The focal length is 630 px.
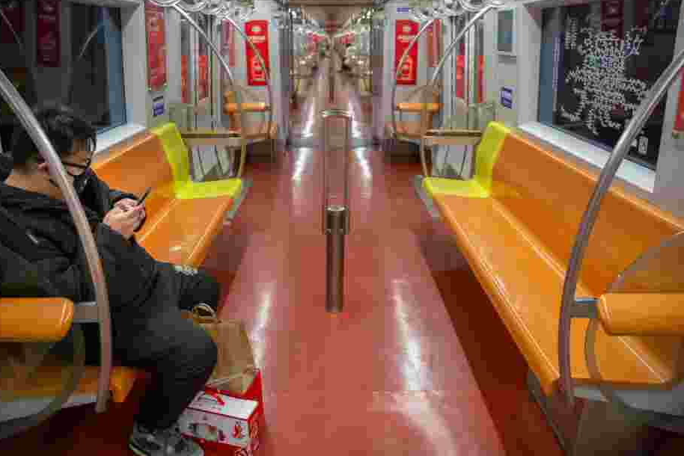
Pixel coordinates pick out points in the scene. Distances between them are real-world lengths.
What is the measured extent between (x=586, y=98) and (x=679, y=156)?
5.67 ft

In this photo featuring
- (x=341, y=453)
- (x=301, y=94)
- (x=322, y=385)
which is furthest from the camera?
(x=301, y=94)

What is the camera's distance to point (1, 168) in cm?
230

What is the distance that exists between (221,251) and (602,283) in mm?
2936

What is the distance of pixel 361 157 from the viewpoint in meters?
8.72

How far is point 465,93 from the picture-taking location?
6.78 meters

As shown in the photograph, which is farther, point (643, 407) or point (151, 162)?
point (151, 162)

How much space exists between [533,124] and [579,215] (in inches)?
66.5

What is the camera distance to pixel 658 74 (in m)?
3.23

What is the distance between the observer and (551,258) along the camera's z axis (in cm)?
348

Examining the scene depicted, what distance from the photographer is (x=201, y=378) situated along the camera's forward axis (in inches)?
93.5

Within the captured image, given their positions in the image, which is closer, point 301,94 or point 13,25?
point 13,25

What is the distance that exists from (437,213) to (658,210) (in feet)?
10.8

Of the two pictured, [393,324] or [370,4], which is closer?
[393,324]

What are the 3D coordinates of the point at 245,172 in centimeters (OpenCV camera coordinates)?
(-120, -70, 791)

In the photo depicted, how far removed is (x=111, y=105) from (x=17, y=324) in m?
3.01

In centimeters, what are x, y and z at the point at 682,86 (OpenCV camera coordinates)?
(133, -55, 248)

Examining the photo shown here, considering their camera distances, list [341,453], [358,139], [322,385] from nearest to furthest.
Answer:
1. [341,453]
2. [322,385]
3. [358,139]

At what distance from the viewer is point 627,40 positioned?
355cm

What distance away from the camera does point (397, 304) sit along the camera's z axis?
401 centimetres

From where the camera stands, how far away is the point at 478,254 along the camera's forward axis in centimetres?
350

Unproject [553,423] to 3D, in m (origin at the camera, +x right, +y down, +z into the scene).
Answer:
(0.91, 0.84, 2.74)

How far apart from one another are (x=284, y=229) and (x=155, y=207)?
1.51m
